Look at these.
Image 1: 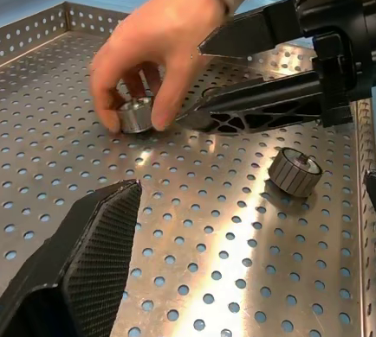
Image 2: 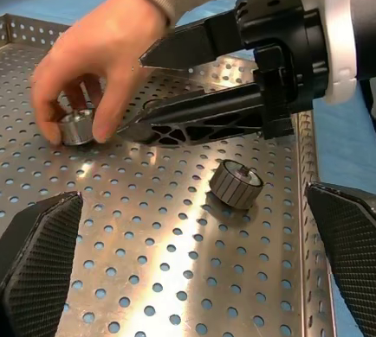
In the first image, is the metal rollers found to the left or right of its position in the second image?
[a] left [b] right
[b] right
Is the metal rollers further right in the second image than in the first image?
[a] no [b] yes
[a] no
